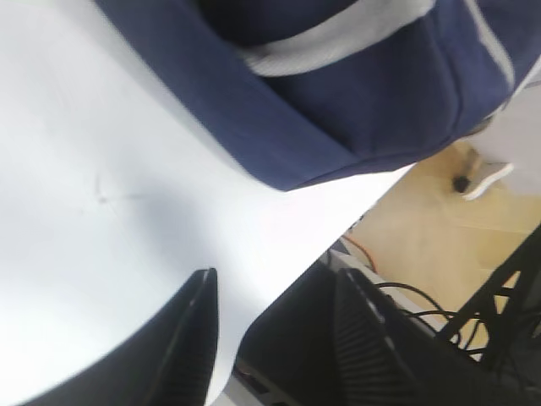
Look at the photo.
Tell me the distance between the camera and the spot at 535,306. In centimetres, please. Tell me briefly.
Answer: The spot at 535,306 sits about 55.2cm away.
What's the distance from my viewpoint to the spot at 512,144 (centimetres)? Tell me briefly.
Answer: Close to 137.9cm.
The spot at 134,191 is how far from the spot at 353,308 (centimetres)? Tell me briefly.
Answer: I'd say 23.1cm.
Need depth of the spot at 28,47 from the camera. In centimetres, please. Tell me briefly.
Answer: Looks like 27.4cm.
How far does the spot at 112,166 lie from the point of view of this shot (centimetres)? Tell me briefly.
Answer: 29.2cm.
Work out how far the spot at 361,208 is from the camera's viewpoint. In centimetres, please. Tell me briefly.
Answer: Approximately 37.7cm.
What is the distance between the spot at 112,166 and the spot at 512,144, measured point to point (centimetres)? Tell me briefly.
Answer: It comes to 142.1cm.
